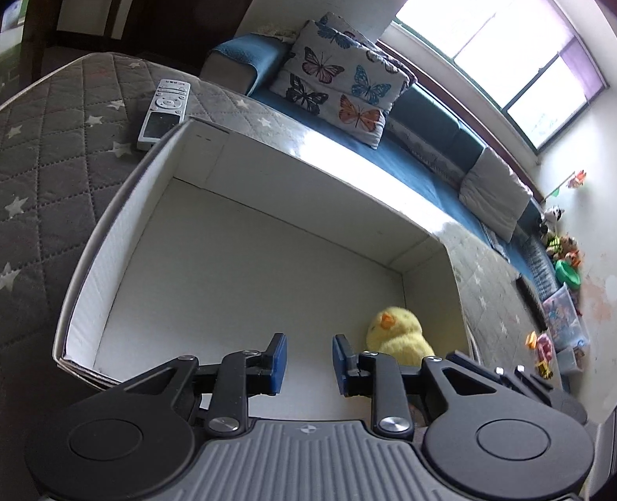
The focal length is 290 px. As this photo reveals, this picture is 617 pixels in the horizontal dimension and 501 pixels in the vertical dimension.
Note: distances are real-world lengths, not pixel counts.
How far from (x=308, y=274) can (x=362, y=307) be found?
6.2 cm

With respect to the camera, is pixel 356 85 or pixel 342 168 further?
pixel 356 85

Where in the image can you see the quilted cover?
(52, 159)

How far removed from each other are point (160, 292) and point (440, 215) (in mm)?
492

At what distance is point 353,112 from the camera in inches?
51.99

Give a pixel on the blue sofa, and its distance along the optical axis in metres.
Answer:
[425,124], 1.584 metres

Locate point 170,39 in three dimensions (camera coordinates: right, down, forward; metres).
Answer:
(-0.950, -1.491, 1.463)

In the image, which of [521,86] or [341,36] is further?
[521,86]

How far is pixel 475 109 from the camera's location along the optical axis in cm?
197.5

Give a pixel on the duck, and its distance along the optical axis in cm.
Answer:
(394, 334), 21.9 cm

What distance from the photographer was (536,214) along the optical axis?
1.865 metres

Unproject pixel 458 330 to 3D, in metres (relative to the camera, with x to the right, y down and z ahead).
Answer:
(0.138, 0.072, 0.235)

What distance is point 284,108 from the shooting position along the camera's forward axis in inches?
46.72

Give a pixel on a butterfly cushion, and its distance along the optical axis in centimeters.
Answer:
(339, 85), 127.0 centimeters

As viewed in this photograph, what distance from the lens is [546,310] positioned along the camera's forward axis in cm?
150.6

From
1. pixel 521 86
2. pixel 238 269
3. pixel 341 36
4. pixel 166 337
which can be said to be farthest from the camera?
pixel 521 86

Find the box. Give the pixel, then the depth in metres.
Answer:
[111, 238], 0.125 metres

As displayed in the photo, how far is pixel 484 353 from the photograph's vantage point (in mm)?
345

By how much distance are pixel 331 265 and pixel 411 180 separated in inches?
51.13

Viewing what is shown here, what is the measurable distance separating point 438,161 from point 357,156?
1.511 meters

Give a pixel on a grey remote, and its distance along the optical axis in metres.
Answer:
(163, 112), 0.274 metres

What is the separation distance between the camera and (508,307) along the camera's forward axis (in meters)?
0.474

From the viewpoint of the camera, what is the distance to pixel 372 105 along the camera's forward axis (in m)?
1.330
